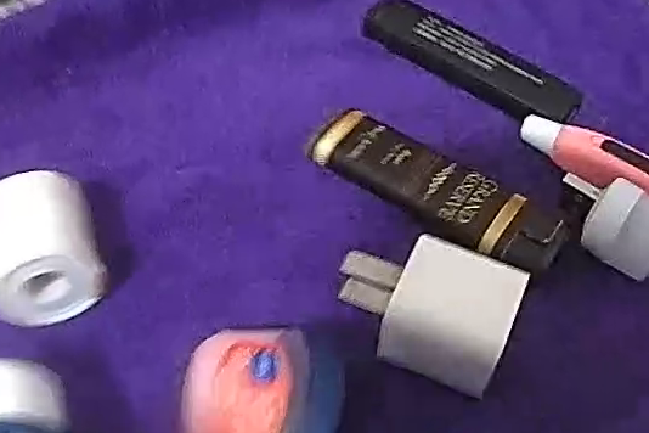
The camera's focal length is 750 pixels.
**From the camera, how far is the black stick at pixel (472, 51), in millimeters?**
It's roughly 238 millimeters from the lens.

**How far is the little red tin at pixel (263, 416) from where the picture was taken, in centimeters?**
Approximately 16.0 centimeters.

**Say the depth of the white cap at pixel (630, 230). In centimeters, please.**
I'd estimate 18.6 centimeters.

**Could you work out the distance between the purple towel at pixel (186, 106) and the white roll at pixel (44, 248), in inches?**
That's roughly 3.3 inches.

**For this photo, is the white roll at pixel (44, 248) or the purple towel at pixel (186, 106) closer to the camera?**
The white roll sits closer.

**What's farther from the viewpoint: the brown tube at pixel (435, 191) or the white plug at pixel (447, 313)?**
Farther: the brown tube

